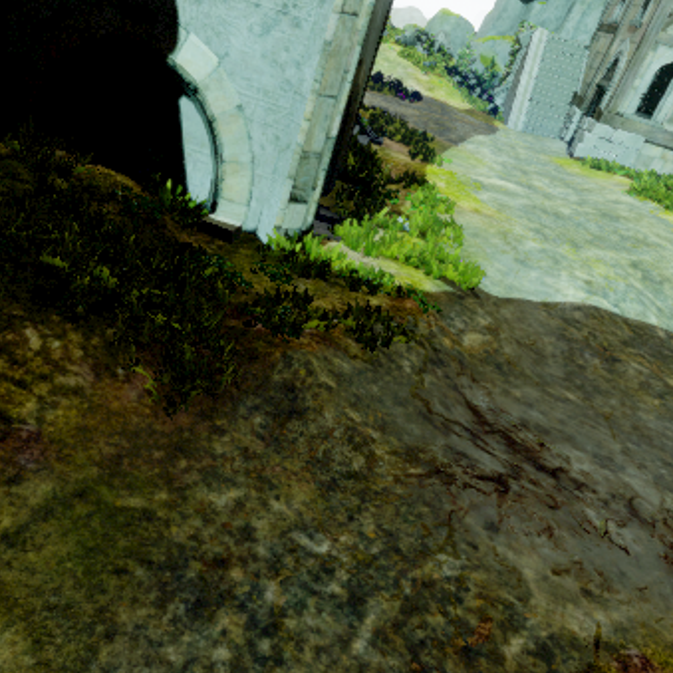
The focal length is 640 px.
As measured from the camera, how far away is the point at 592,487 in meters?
6.84

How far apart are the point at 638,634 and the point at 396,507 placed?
2.13 metres

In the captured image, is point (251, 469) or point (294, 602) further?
point (251, 469)

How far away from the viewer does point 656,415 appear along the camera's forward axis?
880 cm

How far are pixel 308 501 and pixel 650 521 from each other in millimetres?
3663

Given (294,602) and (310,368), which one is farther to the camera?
(310,368)

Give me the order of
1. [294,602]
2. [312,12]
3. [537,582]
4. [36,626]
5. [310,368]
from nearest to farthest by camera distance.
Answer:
[36,626], [294,602], [537,582], [310,368], [312,12]

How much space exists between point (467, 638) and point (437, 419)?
2654mm

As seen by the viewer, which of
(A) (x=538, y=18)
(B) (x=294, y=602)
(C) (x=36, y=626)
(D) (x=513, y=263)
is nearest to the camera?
(C) (x=36, y=626)

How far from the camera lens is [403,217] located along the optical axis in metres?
12.2

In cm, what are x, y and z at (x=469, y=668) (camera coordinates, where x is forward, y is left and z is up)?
(437, -91, -233)

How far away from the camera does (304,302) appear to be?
7.45m

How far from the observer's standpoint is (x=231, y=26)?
26.2 feet

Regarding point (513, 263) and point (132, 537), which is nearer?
point (132, 537)

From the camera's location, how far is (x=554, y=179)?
850 inches

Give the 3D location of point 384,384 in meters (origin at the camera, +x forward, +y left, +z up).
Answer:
(7.01, -0.49, -0.55)

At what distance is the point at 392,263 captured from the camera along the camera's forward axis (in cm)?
989

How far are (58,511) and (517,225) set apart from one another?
11.3m

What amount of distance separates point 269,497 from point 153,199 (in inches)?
193

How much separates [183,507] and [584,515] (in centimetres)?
394

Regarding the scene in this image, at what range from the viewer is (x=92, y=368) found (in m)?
5.55

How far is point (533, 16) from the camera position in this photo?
39.3 meters

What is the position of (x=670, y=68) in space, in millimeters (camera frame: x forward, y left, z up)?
(31613, -14929, 11970)
